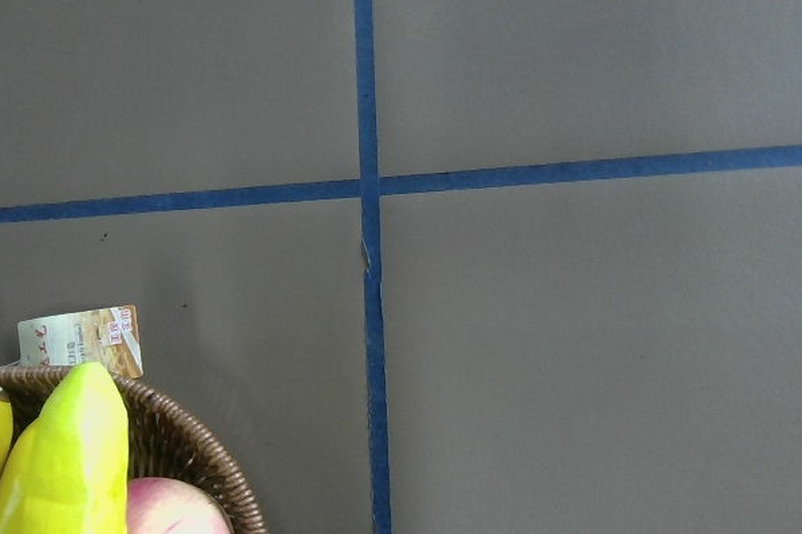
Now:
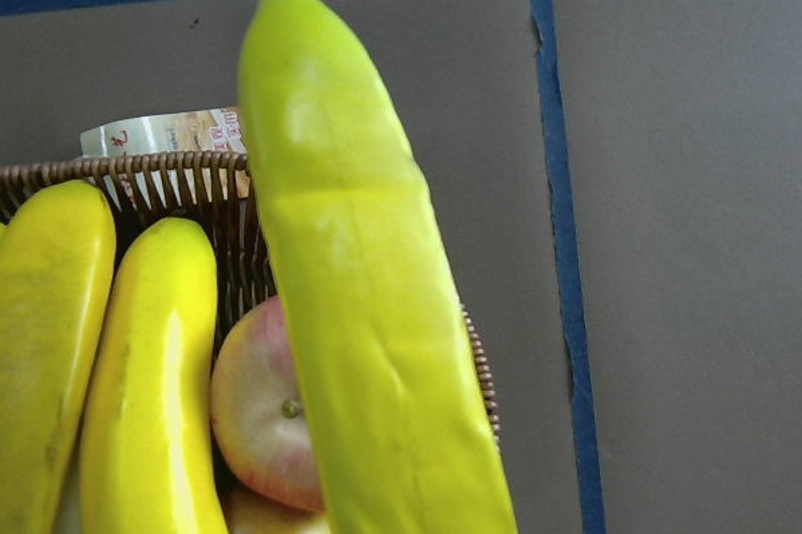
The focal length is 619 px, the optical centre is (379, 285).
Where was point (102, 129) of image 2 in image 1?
[29, 323]
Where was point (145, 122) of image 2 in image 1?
[59, 319]
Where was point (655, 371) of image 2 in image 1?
out of view
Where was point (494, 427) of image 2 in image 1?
out of view
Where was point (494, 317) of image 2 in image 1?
[316, 493]
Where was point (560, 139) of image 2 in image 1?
[379, 348]
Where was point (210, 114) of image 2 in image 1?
[110, 311]
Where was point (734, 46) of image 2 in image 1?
[536, 275]
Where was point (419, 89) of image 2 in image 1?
[268, 298]
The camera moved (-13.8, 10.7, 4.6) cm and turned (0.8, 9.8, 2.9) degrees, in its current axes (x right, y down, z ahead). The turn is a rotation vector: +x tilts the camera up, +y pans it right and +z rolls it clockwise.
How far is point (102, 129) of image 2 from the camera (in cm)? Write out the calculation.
In image 1: (29, 323)
Lens distortion: small
With the camera's turn undone = (29, 323) rotated by (-0.8, -9.8, -2.9) degrees = (-125, 360)
Parallax in y = 360 - 129 = 231 px
Pixels from centre = 360 - 285 = 75 px
Depth = (focal length * move down - pixels from centre * move ahead) / parallax = (619 * 10.7 - 75 * 4.6) / 231 = (6623.3 - 345) / 231 = 6278.3 / 231 = 27.2 cm
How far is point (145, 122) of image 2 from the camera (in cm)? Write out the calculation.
In image 1: (59, 319)
Lens distortion: small
With the camera's turn undone = (59, 319) rotated by (-0.8, -9.8, -2.9) degrees = (-87, 353)
Parallax in x = -87 - 145 = -232 px
Pixels from centre = -87 - 379 = -466 px
Depth = (focal length * move right - pixels from centre * move ahead) / parallax = (619 * (-13.8) - (-466) * 4.6) / (-232) = (-8542.2 - (-2143.6)) / (-232) = -6398.6 / (-232) = 27.6 cm
